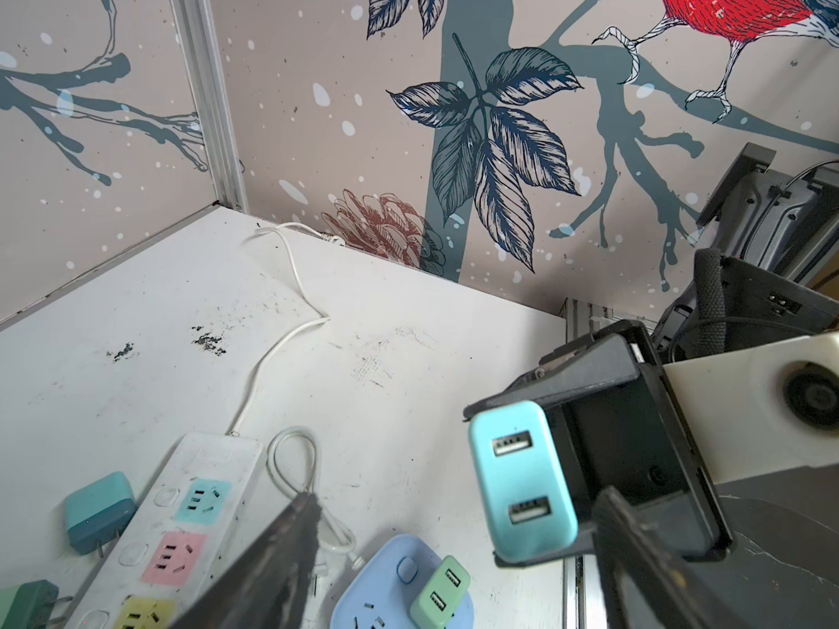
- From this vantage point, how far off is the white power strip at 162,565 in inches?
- 11.4 in.
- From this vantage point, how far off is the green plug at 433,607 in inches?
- 10.4 in.
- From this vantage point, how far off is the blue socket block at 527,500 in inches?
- 4.3 in.
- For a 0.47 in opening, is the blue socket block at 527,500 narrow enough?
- No.
